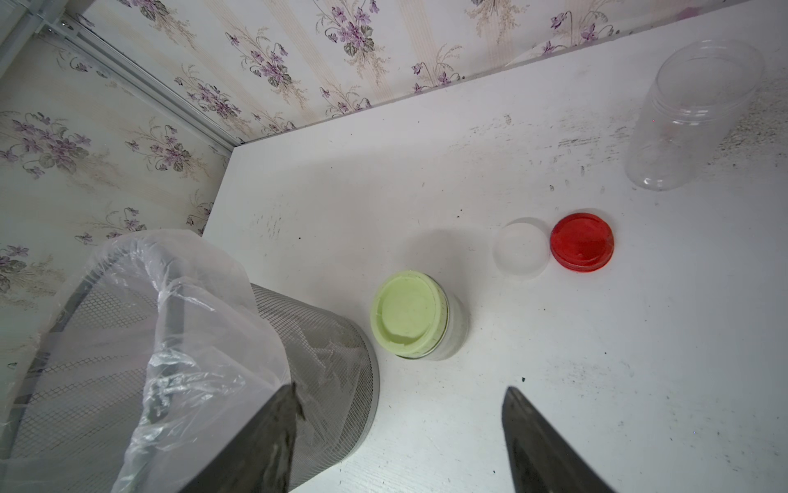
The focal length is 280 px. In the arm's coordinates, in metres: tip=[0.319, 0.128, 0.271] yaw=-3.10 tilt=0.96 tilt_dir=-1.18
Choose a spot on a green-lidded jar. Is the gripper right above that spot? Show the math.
Green-lidded jar: pixel (417, 315)
Going straight down, the gripper lands at: (502, 384)
Gap right in the picture ≈ -0.060 m
Gap up in the picture ≈ 0.060 m
Picture right, in the arm's axes = (cos(yaw), sin(yaw)) = (cos(-3.10), sin(-3.10)) = (-0.999, -0.042)
Picture up, in the arm's axes = (-sin(yaw), cos(yaw)) = (0.042, -0.999)
Move = gap right · picture right + gap up · picture up = -0.060 · (-0.999, -0.042) + 0.060 · (0.042, -0.999) = (0.062, -0.057) m
Goal = tip + move = (0.319, 0.128) + (0.062, -0.057) = (0.381, 0.071) m
Distance to move = √(0.062² + (-0.057)²) = 0.084 m
Lined up (within 0.02 m)? 0.084 ≥ 0.02, so no
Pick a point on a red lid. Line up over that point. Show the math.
Red lid: pixel (581, 237)
Going straight down, the gripper lands at: (502, 384)
Gap right in the picture ≈ 0.107 m
Gap up in the picture ≈ 0.145 m
Picture right, in the arm's axes = (cos(yaw), sin(yaw)) = (cos(-3.10), sin(-3.10)) = (-0.999, -0.042)
Picture up, in the arm's axes = (-sin(yaw), cos(yaw)) = (0.042, -0.999)
Move = gap right · picture right + gap up · picture up = 0.107 · (-0.999, -0.042) + 0.145 · (0.042, -0.999) = (-0.101, -0.149) m
Goal = tip + move = (0.319, 0.128) + (-0.101, -0.149) = (0.218, -0.021) m
Distance to move = √((-0.101)² + (-0.149)²) = 0.180 m
Already lined up (within 0.02 m)? 0.180 ≥ 0.02, so no
